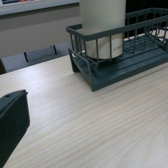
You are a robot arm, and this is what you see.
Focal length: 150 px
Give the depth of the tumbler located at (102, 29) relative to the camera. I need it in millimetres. 255 mm
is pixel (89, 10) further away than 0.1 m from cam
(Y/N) Y
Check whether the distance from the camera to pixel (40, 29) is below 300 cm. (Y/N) Y
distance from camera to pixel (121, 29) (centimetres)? 25.4 cm
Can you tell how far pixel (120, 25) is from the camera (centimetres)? 26.0 cm
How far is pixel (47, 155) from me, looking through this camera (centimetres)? 18.6 cm
